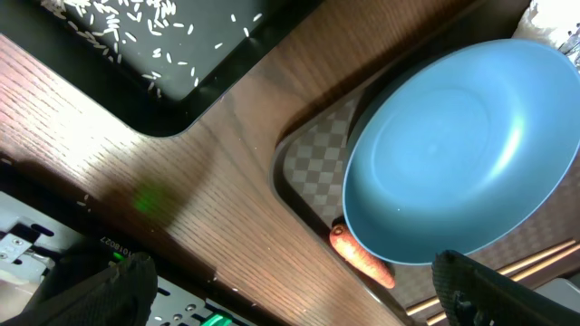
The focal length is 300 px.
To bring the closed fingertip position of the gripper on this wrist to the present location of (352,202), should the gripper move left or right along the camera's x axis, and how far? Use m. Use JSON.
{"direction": "right", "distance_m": 0.051}

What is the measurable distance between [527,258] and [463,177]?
0.218 meters

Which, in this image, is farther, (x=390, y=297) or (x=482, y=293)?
(x=390, y=297)

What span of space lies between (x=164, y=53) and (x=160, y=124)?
0.046 meters

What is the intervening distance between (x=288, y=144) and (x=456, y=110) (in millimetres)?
147

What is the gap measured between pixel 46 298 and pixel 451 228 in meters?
0.345

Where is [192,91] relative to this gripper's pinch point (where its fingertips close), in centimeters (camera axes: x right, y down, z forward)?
(-6.9, -8.4, 11.1)

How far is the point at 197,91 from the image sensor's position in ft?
0.675

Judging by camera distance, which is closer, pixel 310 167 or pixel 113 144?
pixel 113 144

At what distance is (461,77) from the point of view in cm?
22.9

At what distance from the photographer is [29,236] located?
21.4 cm

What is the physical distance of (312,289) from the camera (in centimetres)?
35.0

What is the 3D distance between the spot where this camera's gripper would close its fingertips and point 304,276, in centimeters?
25.9

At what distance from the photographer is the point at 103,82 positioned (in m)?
0.180

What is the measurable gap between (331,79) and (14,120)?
22.2cm

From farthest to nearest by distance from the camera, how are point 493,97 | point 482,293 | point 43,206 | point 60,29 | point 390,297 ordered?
1. point 390,297
2. point 493,97
3. point 43,206
4. point 60,29
5. point 482,293

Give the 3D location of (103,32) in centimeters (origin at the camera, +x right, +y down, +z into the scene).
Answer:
(-11.6, -8.1, 17.9)

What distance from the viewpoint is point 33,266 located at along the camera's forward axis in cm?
22.8

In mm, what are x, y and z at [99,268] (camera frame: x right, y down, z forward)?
(-155, 84, 234)

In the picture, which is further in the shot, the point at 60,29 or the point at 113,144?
the point at 113,144

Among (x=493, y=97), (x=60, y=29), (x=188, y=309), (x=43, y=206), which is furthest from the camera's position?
(x=188, y=309)

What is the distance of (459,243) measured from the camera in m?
0.278

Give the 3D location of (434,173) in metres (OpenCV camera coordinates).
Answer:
(0.137, 0.009, 0.282)

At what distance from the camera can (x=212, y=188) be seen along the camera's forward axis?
10.01 inches

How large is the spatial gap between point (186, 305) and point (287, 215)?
0.134m

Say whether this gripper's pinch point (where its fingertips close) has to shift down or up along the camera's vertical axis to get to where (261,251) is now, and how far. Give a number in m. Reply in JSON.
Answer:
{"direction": "down", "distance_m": 0.056}

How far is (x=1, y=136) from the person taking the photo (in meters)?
0.201
